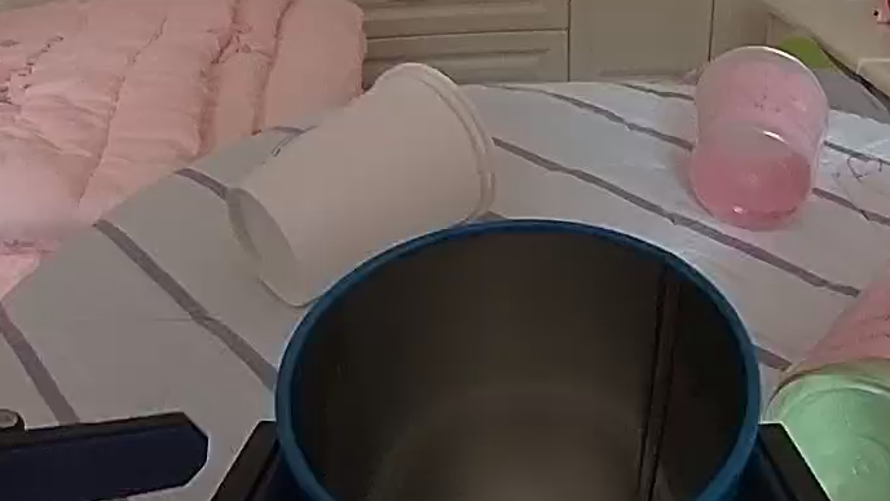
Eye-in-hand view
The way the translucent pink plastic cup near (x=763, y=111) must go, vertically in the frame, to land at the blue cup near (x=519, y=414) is down.
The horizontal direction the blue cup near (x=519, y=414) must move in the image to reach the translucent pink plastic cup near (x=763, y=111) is right.
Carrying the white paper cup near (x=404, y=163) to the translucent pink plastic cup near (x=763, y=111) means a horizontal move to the right in the frame.
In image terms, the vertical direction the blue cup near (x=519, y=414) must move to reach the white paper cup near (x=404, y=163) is up.
